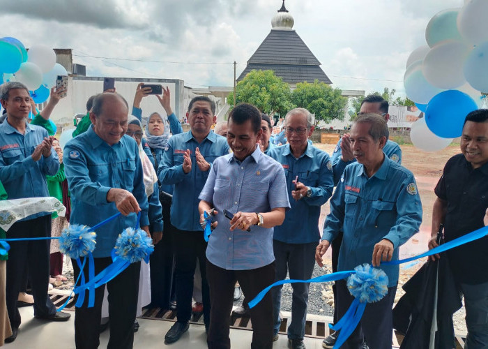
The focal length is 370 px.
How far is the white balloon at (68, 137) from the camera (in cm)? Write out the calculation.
Endpoints: (75, 127), (60, 146)
Actual size: about 26.4 cm
Size in the image = sqrt((75 - 60)^2 + (146 - 127)^2) = 24 px
Distance = focal length * actual size / size in the image = 370 * 26.4 / 24 = 407.0 cm
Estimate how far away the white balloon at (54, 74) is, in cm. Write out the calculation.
Endpoints: (43, 83), (64, 67)
Actual size: about 30.9 cm
Size in the image = sqrt((64 - 43)^2 + (83 - 67)^2) = 26 px
Distance = focal length * actual size / size in the image = 370 * 30.9 / 26 = 439.7 cm
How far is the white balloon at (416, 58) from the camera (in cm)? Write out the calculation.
Endpoints: (406, 62), (430, 49)
Actual size: about 23.5 cm
Size in the image = sqrt((430 - 406)^2 + (62 - 49)^2) = 27 px
Distance = focal length * actual size / size in the image = 370 * 23.5 / 27 = 322.0 cm
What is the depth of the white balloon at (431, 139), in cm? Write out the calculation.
Endpoints: (412, 123), (444, 148)
Actual size: about 32.0 cm
Size in the image = sqrt((444 - 412)^2 + (148 - 123)^2) = 41 px
Distance = focal length * actual size / size in the image = 370 * 32.0 / 41 = 288.8 cm
